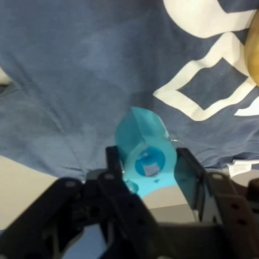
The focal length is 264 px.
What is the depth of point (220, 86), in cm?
22.7
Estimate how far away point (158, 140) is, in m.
0.144
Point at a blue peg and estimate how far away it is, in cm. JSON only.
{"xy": [153, 132], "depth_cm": 14.6}
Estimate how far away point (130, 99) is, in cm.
23.4
